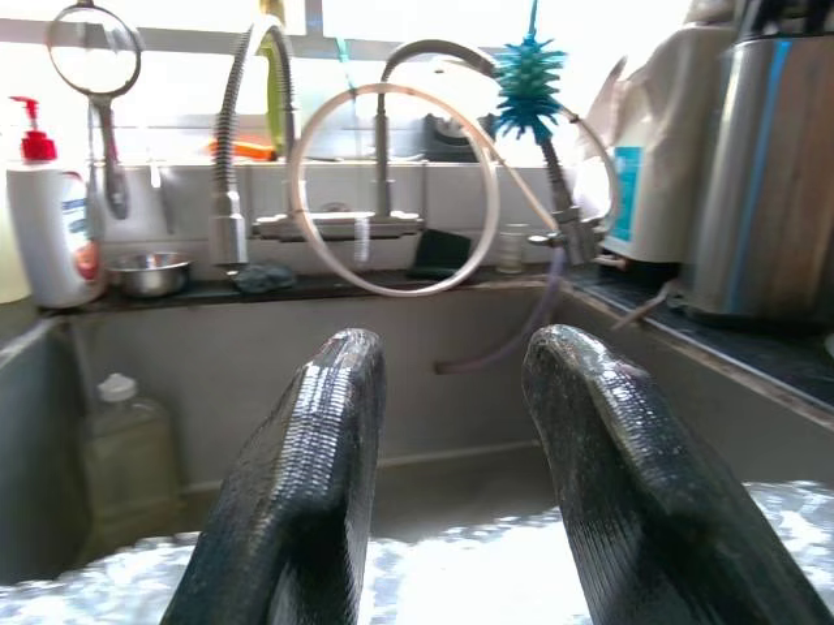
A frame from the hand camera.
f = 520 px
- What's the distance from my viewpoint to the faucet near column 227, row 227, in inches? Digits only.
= 14.2
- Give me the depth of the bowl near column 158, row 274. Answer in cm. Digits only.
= 51.9
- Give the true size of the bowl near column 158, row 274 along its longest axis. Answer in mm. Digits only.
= 76
